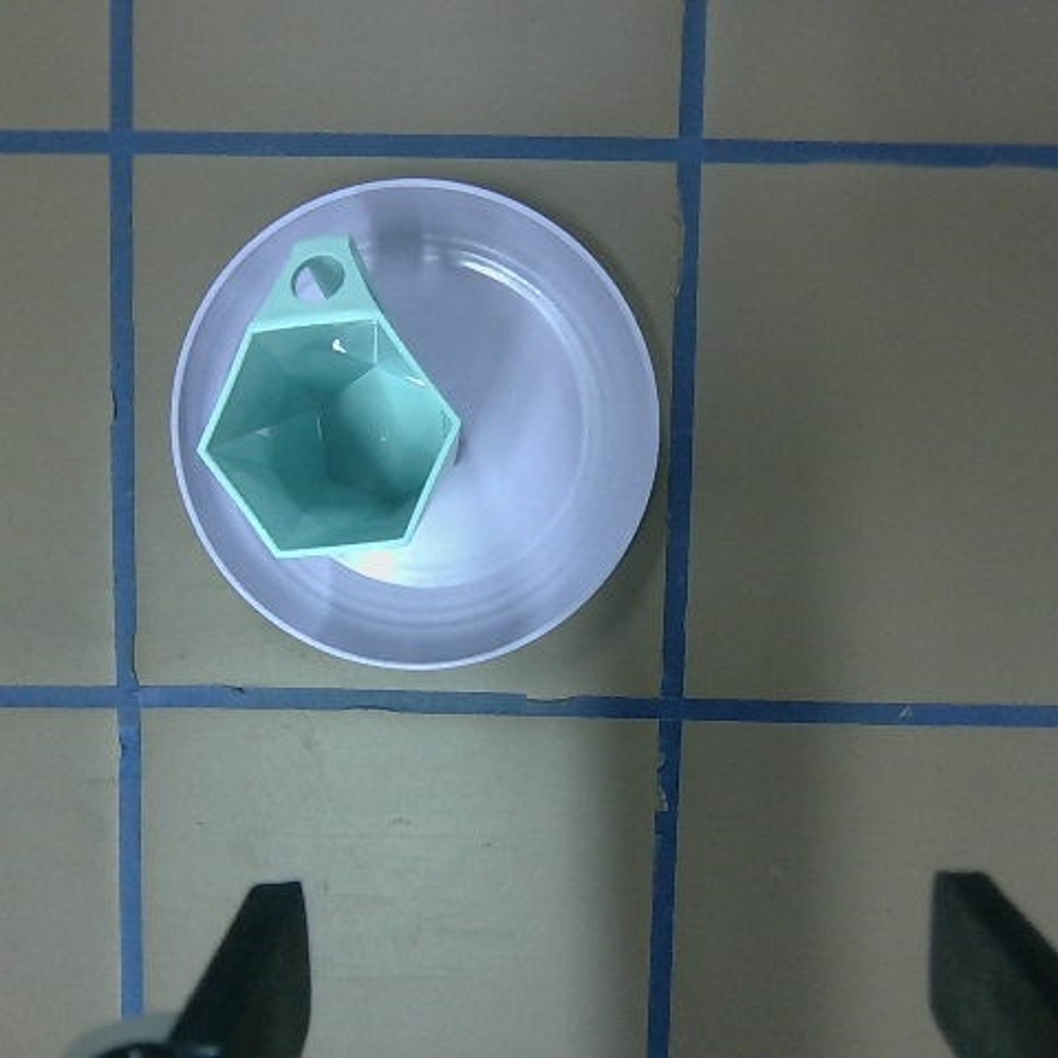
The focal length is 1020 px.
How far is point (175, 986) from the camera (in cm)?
47.0
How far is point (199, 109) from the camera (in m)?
0.434
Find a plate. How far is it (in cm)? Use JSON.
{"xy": [552, 463], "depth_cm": 44.2}
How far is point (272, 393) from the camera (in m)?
0.380
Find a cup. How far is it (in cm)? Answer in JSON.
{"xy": [327, 433], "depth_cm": 44.2}
